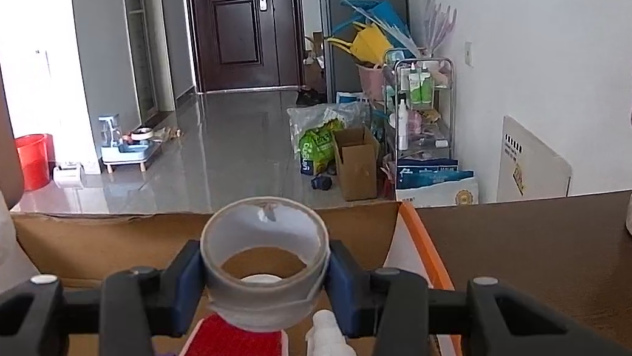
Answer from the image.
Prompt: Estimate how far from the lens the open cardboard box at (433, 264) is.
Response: Approximately 8.9 in.

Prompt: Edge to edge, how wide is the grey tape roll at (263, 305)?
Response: Approximately 1.4 in.

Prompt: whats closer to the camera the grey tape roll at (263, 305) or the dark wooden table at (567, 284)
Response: The grey tape roll.

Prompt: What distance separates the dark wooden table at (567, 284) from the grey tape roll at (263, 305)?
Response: Approximately 11.5 in.

